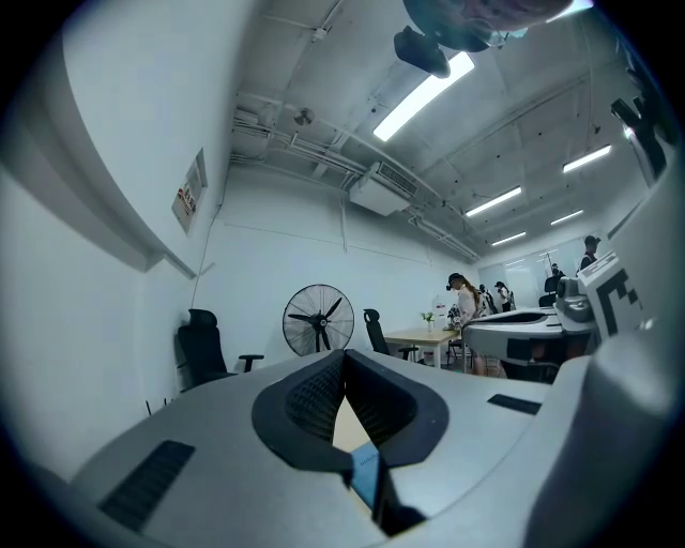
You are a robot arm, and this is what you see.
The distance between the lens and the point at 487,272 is 520 centimeters.
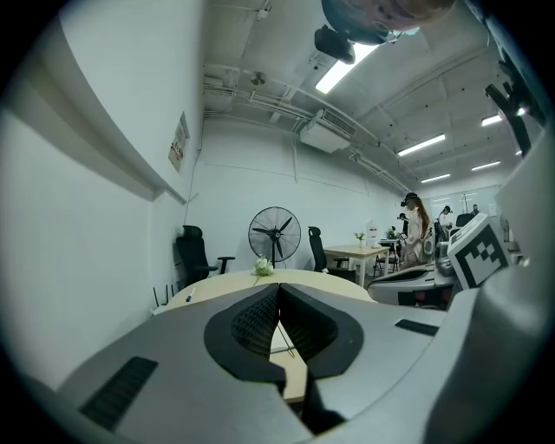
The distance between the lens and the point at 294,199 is 247 centimeters.
